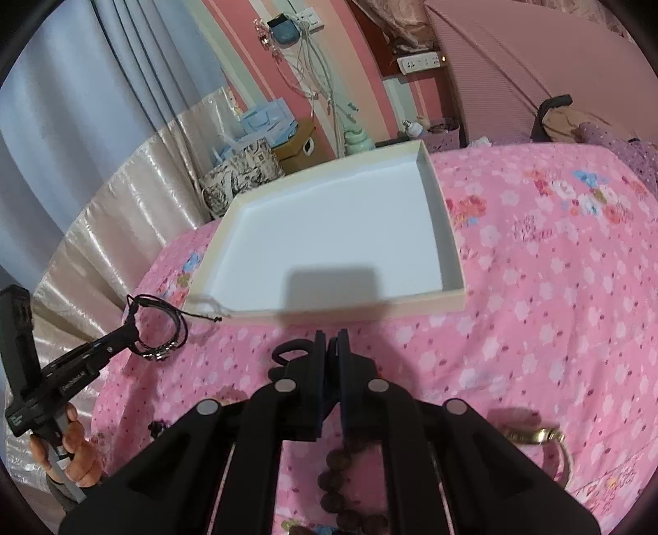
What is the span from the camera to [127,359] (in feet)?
1.122

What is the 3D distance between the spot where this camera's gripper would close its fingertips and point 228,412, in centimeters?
7.4

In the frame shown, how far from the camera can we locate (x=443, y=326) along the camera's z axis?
0.188m

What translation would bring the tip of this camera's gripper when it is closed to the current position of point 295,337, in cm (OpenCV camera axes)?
(-3.5, 2.9, 11.3)

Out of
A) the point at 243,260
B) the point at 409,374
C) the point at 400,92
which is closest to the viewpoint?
the point at 409,374

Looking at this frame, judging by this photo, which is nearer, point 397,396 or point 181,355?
point 397,396

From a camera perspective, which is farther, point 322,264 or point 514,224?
point 322,264

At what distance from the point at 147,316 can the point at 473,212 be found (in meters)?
0.534

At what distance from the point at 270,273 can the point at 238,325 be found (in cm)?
7.6

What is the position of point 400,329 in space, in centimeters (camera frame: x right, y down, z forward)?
(6.0, 4.9, 20.4)

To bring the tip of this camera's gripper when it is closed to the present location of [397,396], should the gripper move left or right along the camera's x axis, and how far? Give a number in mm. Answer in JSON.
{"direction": "right", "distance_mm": 18}

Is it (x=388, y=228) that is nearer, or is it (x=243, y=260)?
(x=388, y=228)

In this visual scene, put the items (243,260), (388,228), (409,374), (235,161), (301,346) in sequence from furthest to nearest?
(235,161), (243,260), (388,228), (409,374), (301,346)

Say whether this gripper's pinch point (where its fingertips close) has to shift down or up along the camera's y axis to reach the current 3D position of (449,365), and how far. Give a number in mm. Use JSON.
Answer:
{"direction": "down", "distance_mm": 35}

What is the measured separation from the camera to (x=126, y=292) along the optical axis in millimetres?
475

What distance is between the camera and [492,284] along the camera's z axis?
0.607 feet

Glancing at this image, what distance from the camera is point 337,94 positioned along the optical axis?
2.530 feet

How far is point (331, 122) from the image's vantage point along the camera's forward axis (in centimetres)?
87.6

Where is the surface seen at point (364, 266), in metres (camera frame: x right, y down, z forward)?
(0.036, -0.004, 0.257)

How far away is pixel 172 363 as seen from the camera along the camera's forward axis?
0.291 m

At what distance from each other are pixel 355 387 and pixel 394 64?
0.962m

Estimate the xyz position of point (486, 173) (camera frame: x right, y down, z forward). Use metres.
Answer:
(0.193, -0.119, 0.252)

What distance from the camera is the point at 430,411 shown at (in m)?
0.063

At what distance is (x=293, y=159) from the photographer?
74.5 centimetres

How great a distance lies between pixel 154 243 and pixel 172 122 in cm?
34.0

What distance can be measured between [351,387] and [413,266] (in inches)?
7.17

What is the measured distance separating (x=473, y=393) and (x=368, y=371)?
4.92 inches
